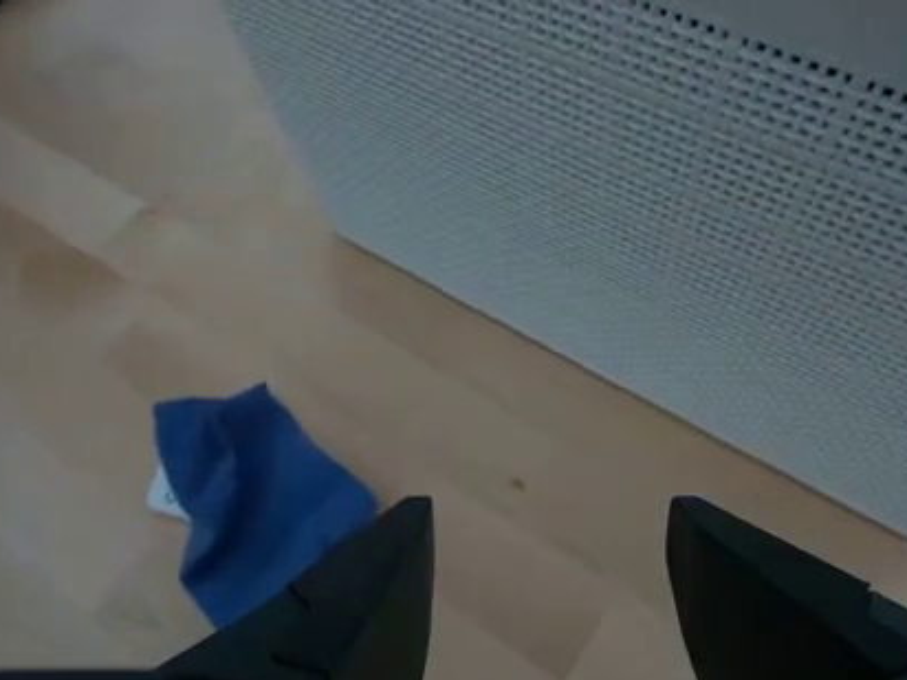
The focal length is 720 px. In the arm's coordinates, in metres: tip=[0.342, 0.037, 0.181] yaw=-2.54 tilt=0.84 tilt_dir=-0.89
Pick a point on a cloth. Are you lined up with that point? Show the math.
Cloth: pixel (274, 502)
Spot straight below the gripper: (555, 672)
Gap right in the image ≈ -0.114 m
Gap up in the image ≈ 0.066 m
Image right, in the arm's axes = (cos(yaw), sin(yaw)) = (cos(-2.54), sin(-2.54)) = (-0.824, -0.566)
Image up, in the arm's axes = (-sin(yaw), cos(yaw)) = (0.566, -0.824)
Move = gap right * image right + gap up * image up = -0.114 * (-0.824, -0.566) + 0.066 * (0.566, -0.824) = (0.131, 0.010) m
Target = tip + move = (0.342, 0.037) + (0.131, 0.010) = (0.473, 0.047) m
Length of the move = sqrt(0.131^2 + 0.010^2) = 0.131 m
Lined up (within 0.02 m)? 0.131 >= 0.02, so no
